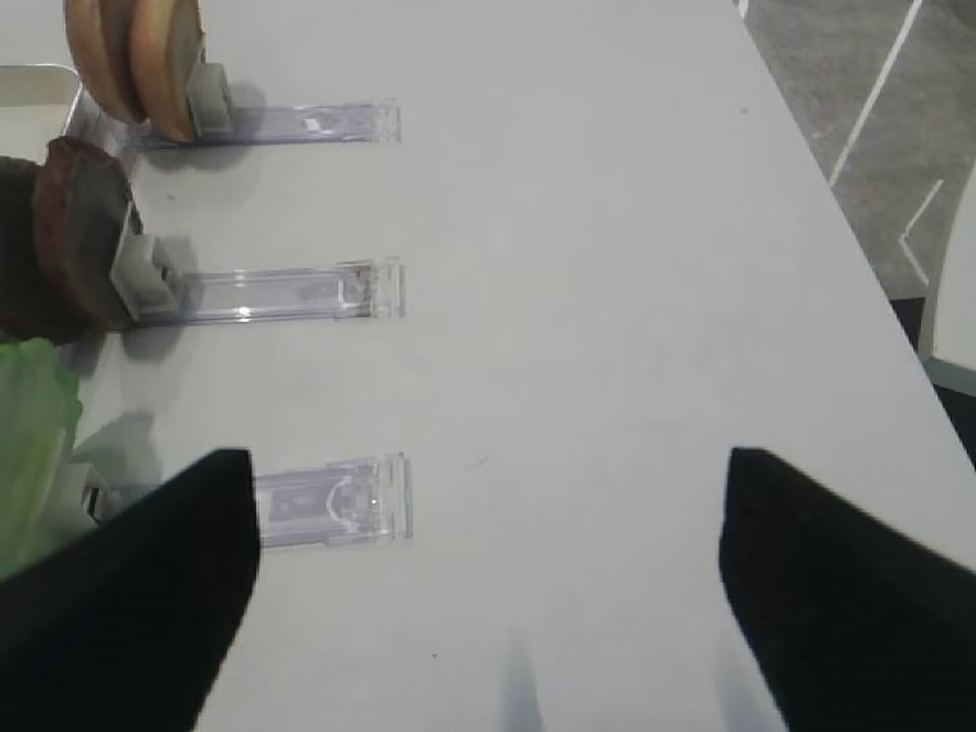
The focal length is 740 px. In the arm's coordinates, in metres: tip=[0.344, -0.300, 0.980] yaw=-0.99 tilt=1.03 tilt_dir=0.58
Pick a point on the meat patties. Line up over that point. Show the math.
Meat patties: at (70, 231)
Spot straight below the gripper: (484, 721)
Error right in the picture: about -0.161 m
Error up in the picture: about 0.154 m
Picture right, in the arm's axes = (cos(yaw), sin(yaw)) = (cos(-0.99), sin(-0.99)) = (0.549, -0.836)
Picture up, in the arm's axes = (-sin(yaw), cos(yaw)) = (0.836, 0.549)
Move = error right * picture right + error up * picture up = -0.161 * (0.549, -0.836) + 0.154 * (0.836, 0.549) = (0.040, 0.219) m
New position = tip + move = (0.344, -0.300) + (0.040, 0.219) = (0.384, -0.081) m
Distance to move = sqrt(0.040^2 + 0.219^2) = 0.223 m
Lined up already (within 0.02 m)? 0.223 >= 0.02, so no
